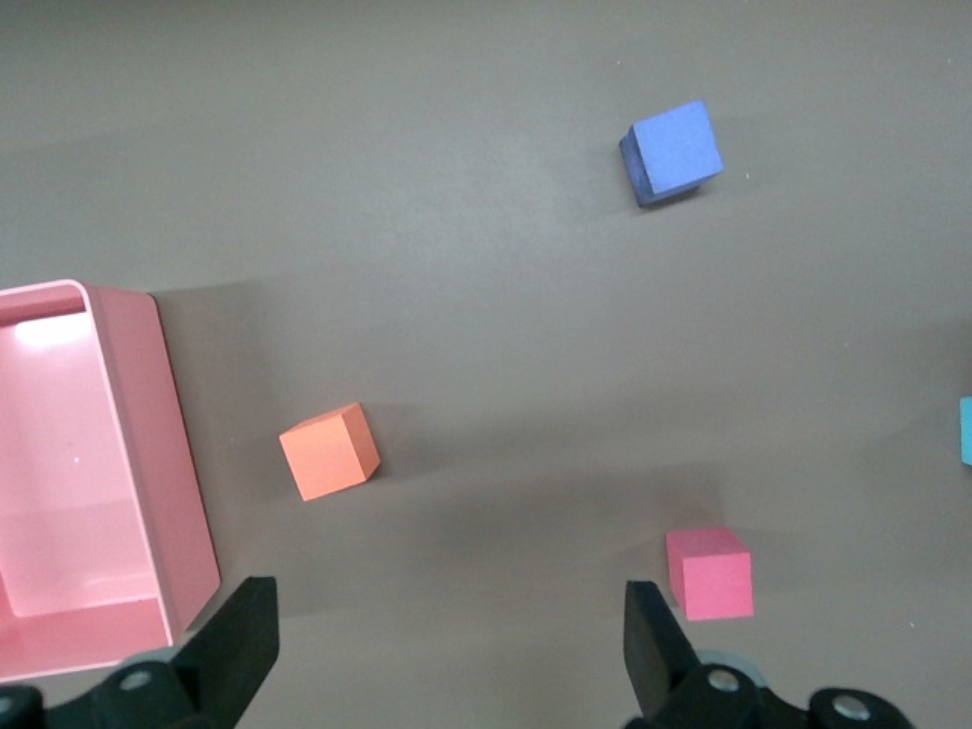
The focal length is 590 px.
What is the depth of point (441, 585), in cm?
58.4
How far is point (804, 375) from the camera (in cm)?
54.2
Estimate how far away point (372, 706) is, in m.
0.60
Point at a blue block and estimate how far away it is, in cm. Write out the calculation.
Position in the image: (670, 151)
Opposite edges: (657, 116), (685, 190)
Apparent span = sqrt((685 - 657)^2 + (190 - 116)^2) = 79 px
Real span ≈ 6.2 cm
Depth = focal length * real span / apparent span = 590 * 6.2 / 79 = 46.3 cm
